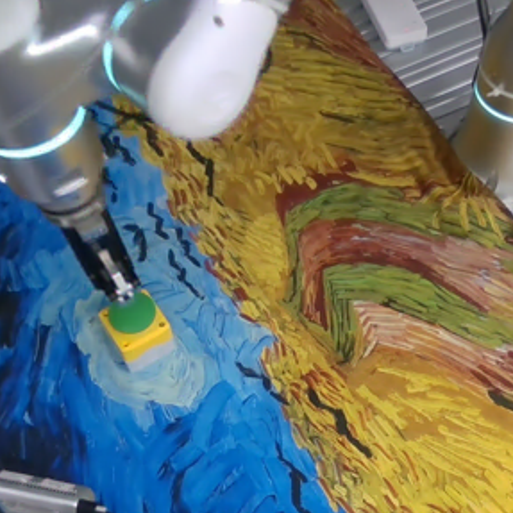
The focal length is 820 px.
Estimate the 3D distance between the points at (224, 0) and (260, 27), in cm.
3.6
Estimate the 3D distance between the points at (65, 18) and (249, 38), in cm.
14.5
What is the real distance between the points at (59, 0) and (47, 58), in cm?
4.5
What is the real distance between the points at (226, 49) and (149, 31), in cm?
6.4
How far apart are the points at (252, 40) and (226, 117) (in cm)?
6.7
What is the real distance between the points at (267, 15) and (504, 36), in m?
0.47
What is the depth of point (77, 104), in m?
0.73
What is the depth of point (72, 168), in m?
0.76
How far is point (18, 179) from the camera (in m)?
0.76
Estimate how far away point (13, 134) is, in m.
0.70
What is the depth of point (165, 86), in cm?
64.0
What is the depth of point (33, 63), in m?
0.65
